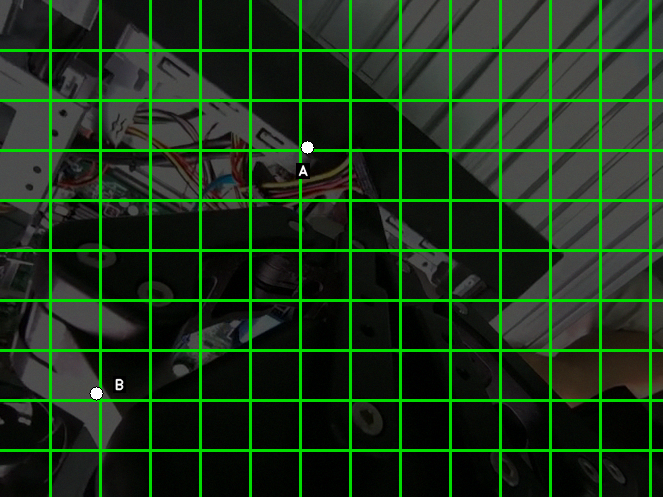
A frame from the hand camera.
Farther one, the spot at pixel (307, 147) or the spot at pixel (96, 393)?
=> the spot at pixel (307, 147)
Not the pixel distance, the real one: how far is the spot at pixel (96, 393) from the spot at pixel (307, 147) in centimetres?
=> 12.6 cm
